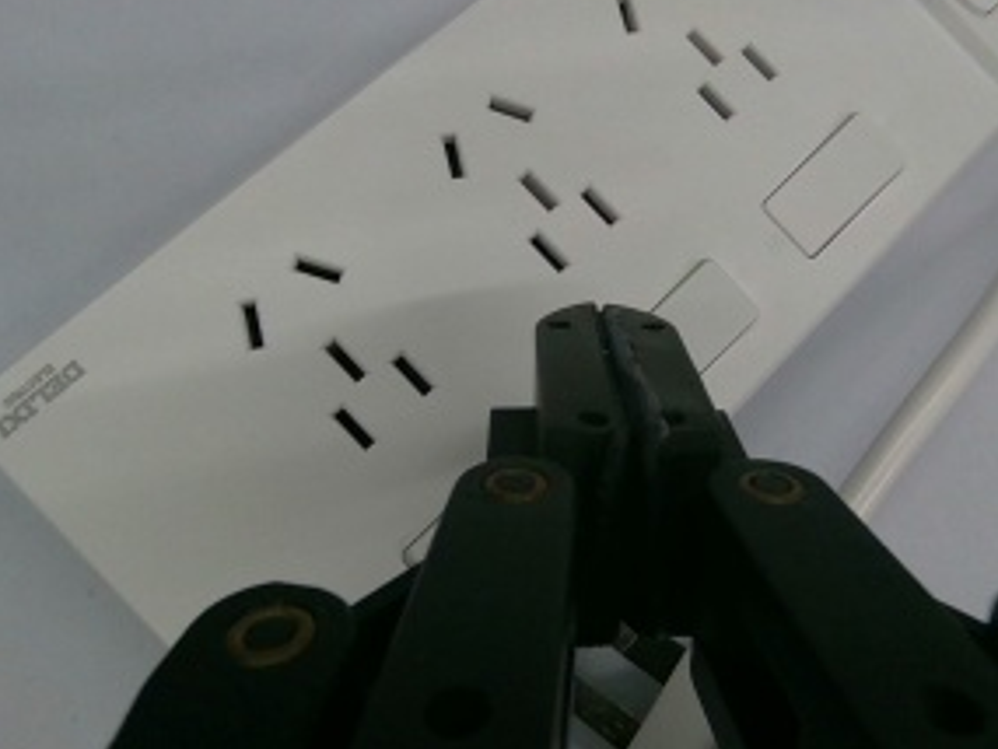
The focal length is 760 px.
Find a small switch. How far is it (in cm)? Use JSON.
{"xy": [845, 173], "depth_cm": 14.4}
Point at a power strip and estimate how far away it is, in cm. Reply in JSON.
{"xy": [670, 134], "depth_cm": 13.9}
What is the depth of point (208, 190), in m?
0.15
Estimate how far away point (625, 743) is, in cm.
13.4
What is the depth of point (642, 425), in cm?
8.3
